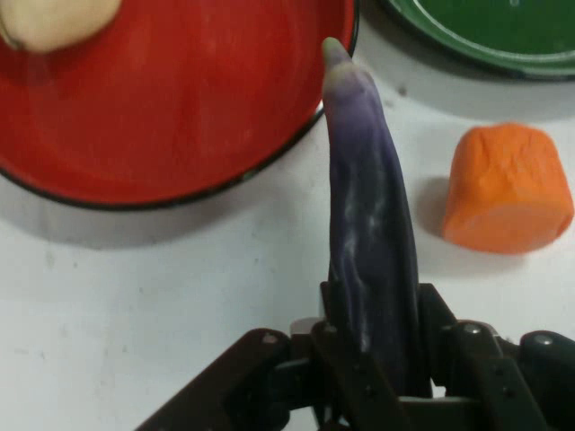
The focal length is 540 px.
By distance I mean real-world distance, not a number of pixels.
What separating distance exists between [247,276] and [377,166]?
138 mm

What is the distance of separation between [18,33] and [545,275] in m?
0.320

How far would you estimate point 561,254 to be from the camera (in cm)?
28.7

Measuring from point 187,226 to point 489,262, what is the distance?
0.165 metres

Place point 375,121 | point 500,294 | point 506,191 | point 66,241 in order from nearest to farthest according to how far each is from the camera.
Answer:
1. point 375,121
2. point 506,191
3. point 500,294
4. point 66,241

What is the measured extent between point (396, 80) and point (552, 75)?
3.31 inches

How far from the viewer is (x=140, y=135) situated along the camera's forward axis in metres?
0.327

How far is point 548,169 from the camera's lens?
0.244 m

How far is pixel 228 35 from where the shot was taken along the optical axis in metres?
0.346

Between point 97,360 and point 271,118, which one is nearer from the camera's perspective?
point 97,360

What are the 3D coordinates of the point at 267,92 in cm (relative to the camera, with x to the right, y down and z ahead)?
(-1.3, -7.4, 33.0)

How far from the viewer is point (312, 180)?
31.0 cm

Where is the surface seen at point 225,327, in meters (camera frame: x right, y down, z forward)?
(-0.033, 0.059, 0.287)

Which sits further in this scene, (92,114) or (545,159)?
(92,114)

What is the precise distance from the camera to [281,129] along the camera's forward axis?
0.302m

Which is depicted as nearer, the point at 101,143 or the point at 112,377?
the point at 112,377

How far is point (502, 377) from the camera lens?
4.19 inches

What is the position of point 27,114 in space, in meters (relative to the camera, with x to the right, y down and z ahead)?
(-0.159, -0.061, 0.335)

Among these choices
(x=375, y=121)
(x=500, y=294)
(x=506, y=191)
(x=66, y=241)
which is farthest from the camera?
(x=66, y=241)

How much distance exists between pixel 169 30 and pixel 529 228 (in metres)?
0.245

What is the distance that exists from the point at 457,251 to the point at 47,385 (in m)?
0.226

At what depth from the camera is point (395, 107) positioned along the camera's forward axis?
1.055ft

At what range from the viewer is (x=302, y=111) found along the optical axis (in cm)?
29.4
